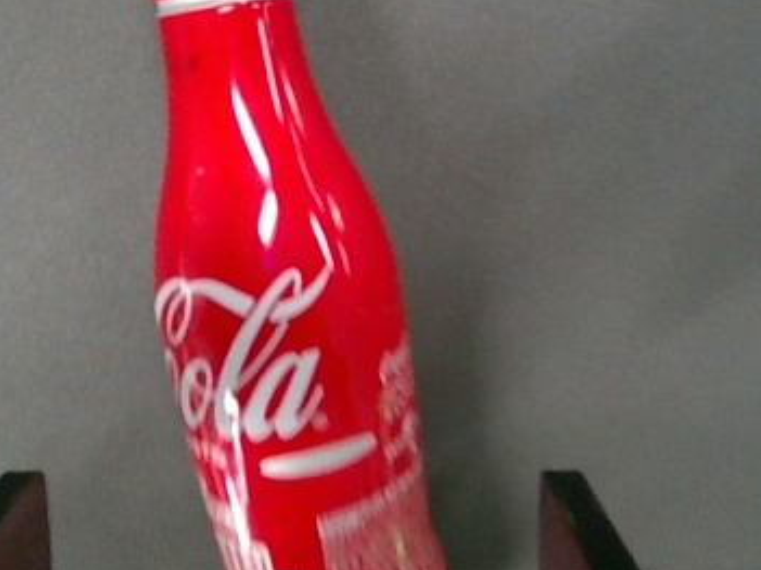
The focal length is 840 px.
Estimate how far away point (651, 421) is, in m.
0.206
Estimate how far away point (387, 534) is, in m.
0.158
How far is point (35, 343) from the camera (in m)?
0.198
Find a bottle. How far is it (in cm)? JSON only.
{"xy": [276, 280], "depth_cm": 14.3}
